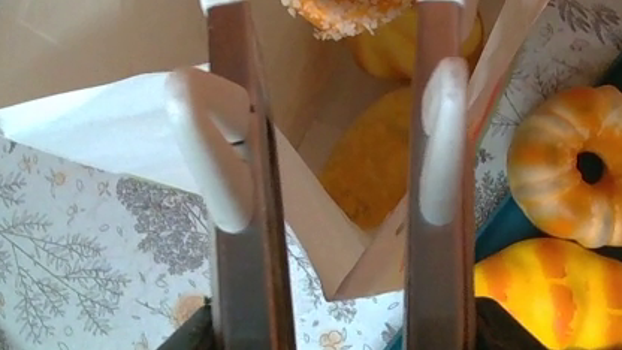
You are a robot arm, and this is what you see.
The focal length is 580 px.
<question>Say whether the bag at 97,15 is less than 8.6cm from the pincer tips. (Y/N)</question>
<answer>N.</answer>
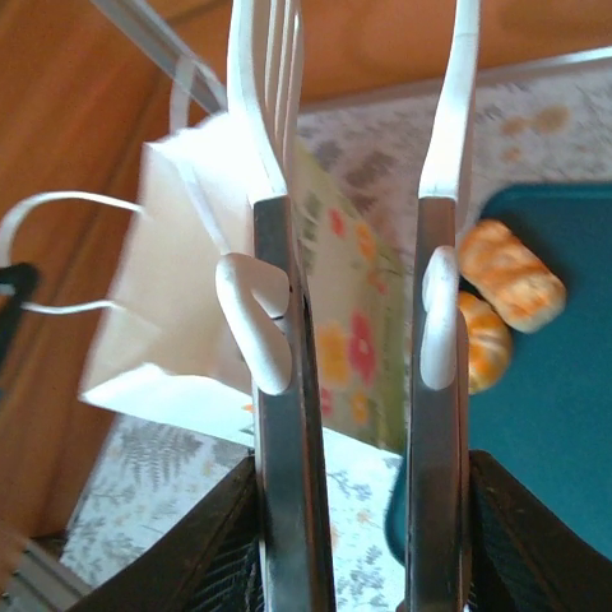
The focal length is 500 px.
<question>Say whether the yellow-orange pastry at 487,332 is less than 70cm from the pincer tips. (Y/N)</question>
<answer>Y.</answer>
